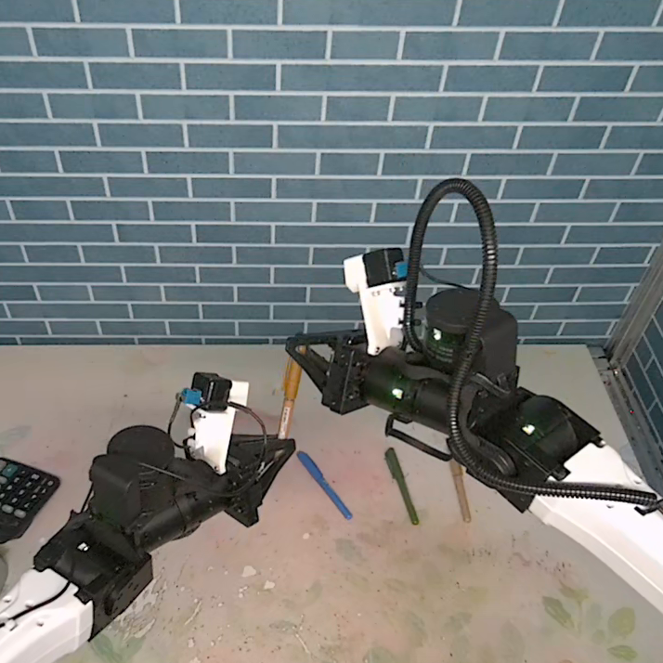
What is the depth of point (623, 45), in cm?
87.1
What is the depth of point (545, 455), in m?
0.517
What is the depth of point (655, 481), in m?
1.100
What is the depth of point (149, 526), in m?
0.618
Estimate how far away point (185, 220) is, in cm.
106.4
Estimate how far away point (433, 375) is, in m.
0.556
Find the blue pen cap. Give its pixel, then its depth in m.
(308, 463), 1.078 m
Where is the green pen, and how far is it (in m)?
(409, 500), 1.035 m
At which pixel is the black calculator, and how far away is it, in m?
(1, 503), 1.006 m
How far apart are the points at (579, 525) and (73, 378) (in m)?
0.920
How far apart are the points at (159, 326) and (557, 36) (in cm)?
74.3
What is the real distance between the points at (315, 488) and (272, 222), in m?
0.419
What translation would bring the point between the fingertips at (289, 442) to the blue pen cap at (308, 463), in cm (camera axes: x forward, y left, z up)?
34.5, -4.1, -4.9
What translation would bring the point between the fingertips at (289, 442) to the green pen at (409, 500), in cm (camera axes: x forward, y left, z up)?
30.1, -19.2, -10.2
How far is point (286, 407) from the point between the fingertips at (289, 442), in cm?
4.5
